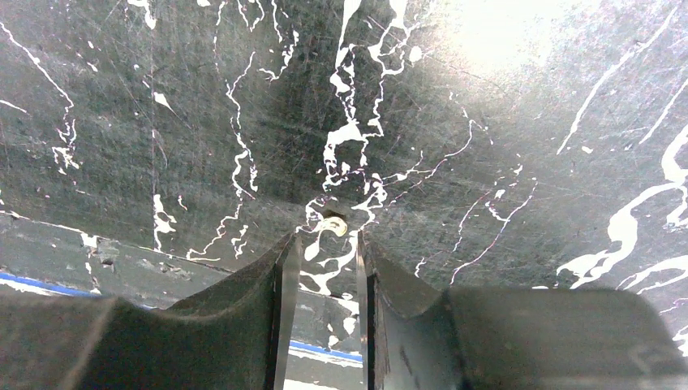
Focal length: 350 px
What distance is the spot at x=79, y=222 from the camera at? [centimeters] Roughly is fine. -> roughly 19 cm
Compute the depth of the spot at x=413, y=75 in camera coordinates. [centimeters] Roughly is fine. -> roughly 12 cm
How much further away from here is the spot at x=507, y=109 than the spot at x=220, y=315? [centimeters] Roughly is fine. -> roughly 7 cm
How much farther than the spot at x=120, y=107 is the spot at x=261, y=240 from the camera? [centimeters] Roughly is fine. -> roughly 4 cm
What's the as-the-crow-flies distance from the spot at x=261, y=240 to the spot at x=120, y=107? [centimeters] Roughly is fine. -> roughly 9 cm
